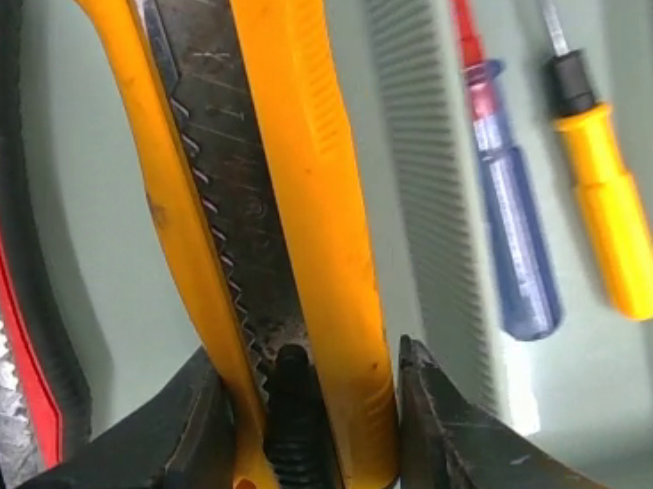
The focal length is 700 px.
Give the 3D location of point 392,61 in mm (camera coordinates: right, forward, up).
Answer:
(14, 148, 38)

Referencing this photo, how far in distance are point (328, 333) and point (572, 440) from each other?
19.0 cm

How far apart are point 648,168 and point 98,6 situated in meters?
0.214

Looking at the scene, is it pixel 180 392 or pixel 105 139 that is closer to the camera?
pixel 180 392

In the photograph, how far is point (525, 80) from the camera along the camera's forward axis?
0.775ft

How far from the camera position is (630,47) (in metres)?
0.243

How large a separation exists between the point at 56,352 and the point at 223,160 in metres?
0.069

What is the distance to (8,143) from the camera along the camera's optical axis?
0.139 m

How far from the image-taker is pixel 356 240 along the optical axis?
10.9cm

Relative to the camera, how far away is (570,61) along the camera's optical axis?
229 millimetres

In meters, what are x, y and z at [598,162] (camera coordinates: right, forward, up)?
(0.091, 0.233, 0.027)

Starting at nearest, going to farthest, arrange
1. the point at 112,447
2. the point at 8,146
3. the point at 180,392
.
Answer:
the point at 112,447
the point at 180,392
the point at 8,146

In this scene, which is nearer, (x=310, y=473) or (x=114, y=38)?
(x=114, y=38)

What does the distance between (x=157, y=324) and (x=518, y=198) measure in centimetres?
12.4

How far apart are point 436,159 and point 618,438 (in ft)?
0.608

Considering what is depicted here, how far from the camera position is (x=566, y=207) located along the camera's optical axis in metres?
0.247

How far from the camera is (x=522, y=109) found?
0.237 metres

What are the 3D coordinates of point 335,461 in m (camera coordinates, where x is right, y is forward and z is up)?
(0.002, 0.127, -0.040)

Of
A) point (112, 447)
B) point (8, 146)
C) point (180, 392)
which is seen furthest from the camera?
point (8, 146)

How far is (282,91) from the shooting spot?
0.098 metres

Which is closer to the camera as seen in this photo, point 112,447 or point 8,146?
point 112,447

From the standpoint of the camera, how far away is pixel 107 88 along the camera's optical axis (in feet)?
0.488
